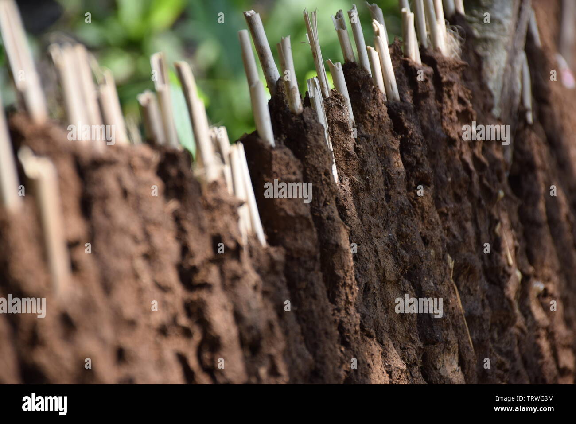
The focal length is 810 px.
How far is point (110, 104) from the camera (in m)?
0.359
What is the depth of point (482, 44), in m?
0.579
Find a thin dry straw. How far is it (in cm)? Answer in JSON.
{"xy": [49, 215], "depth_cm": 32.7}
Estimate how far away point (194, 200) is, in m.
0.373
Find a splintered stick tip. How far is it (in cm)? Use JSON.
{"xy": [262, 49], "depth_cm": 42.9}
